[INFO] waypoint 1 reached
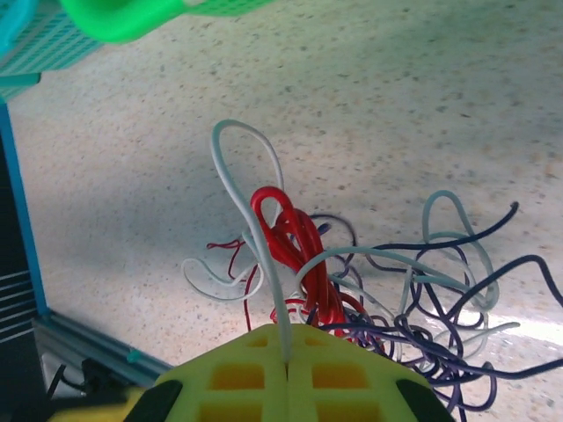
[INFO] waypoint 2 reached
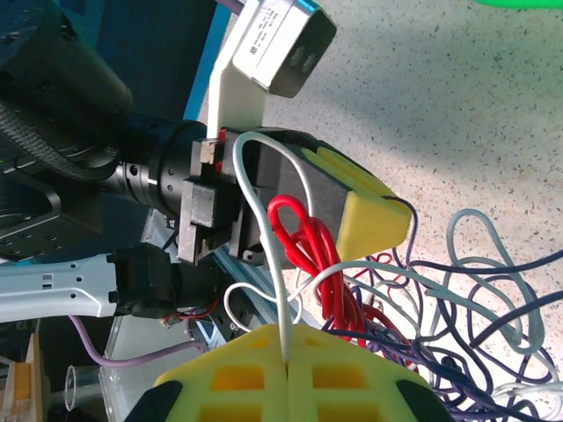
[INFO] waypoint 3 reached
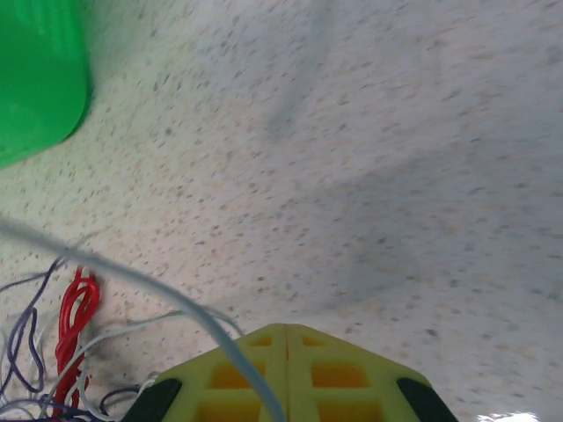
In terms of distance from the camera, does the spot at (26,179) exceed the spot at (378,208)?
Yes

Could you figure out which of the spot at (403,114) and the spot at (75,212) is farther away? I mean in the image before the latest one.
The spot at (403,114)

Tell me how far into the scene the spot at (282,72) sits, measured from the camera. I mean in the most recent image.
183 mm

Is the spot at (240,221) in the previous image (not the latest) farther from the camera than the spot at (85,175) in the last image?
No

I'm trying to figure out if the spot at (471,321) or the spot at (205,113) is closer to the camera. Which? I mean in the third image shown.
The spot at (471,321)

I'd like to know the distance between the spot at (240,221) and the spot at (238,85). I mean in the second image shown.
65 mm

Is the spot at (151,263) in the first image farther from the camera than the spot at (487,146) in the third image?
Yes

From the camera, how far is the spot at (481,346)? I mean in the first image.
181 mm

